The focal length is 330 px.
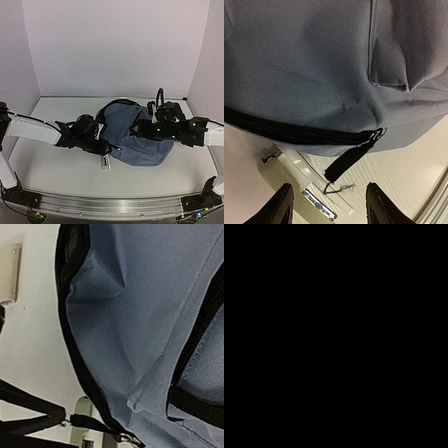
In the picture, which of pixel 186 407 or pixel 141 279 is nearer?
pixel 186 407

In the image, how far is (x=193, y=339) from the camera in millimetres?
172

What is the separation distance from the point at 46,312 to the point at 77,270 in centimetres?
14.3

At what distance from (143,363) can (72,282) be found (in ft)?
0.341

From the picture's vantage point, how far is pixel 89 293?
30.5 cm

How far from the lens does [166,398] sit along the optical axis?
0.578 ft

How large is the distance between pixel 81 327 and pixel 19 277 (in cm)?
22.4

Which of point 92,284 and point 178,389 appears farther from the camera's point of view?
point 92,284

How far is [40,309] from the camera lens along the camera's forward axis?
1.402 ft

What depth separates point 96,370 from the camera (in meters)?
0.277

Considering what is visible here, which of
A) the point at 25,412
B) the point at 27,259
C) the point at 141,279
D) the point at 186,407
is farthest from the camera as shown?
the point at 27,259

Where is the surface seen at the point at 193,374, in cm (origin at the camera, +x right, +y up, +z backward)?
(4.5, -2.2, -17.6)

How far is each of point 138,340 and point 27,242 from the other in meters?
0.318

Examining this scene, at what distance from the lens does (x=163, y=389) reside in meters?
0.181

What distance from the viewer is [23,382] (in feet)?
1.327

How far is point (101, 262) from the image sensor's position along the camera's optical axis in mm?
288

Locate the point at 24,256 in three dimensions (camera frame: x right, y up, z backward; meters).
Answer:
(-0.138, 0.124, -0.488)

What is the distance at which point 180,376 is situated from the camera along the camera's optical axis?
6.99 inches

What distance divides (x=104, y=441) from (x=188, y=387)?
14.7 centimetres

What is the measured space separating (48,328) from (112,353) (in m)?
0.156

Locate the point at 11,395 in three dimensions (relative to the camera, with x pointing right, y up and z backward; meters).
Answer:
(-0.083, -0.049, -0.258)

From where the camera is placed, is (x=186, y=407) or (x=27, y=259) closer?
(x=186, y=407)

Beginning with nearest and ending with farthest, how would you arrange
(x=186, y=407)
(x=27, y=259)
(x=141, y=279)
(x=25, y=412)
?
(x=186, y=407)
(x=141, y=279)
(x=25, y=412)
(x=27, y=259)
